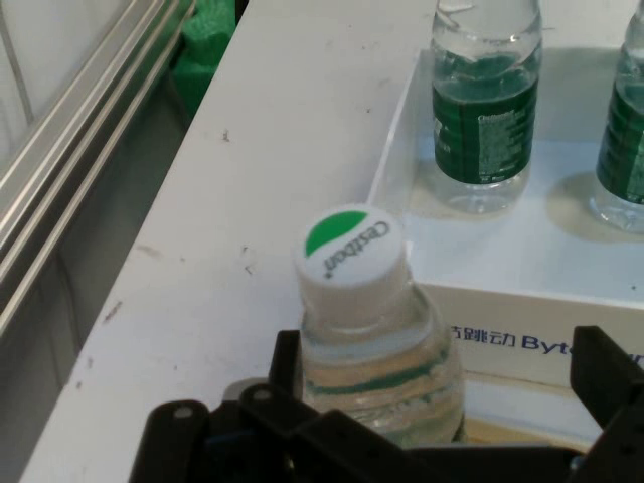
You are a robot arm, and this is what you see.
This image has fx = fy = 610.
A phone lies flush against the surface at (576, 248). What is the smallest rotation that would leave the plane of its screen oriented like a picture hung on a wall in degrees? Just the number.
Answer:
89
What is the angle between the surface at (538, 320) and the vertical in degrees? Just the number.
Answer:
1
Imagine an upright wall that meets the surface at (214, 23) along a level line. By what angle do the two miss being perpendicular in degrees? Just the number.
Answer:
3
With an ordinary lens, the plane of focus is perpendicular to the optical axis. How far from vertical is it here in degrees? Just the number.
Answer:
49
